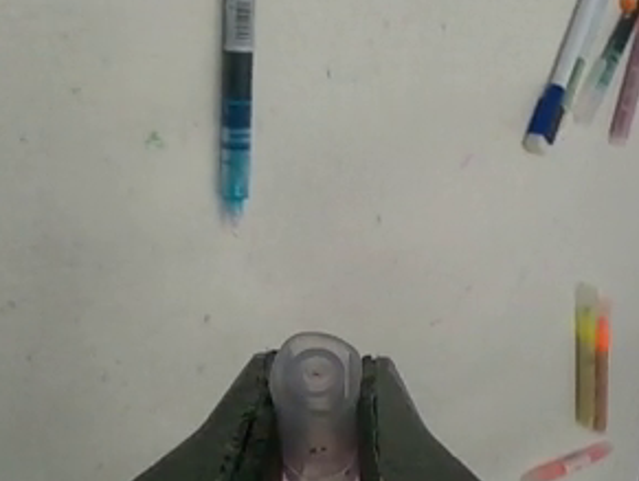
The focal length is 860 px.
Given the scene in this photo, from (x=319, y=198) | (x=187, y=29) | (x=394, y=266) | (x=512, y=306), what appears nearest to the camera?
(x=187, y=29)

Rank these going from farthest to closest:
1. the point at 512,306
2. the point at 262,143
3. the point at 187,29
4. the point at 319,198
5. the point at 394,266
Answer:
the point at 512,306
the point at 394,266
the point at 319,198
the point at 262,143
the point at 187,29

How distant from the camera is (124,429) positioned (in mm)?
290

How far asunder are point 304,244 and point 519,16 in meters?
0.185

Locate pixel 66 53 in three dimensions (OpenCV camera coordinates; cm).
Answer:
(-7.0, -5.2, 24.3)

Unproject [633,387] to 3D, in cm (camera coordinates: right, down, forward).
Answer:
(26.5, 12.4, 70.9)

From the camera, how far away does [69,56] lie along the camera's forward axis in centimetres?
24.4

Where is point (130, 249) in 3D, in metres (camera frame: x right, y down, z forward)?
(-0.059, 0.003, 0.275)

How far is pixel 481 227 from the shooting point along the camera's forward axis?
0.448 meters

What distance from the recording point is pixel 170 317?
11.62 inches

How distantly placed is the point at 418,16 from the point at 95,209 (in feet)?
0.575

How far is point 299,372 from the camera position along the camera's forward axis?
0.134m

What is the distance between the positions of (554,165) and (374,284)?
17.6cm

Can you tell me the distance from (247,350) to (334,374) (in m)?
0.197

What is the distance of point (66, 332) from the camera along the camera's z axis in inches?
10.42

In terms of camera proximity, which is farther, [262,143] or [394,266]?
[394,266]

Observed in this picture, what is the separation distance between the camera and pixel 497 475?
53.0 centimetres

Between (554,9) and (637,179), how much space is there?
206 millimetres

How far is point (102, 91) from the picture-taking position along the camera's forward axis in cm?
25.5

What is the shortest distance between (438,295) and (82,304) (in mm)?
209

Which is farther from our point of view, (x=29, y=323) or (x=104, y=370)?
(x=104, y=370)

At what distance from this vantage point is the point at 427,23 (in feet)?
1.221

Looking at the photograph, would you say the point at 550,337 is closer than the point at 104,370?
No
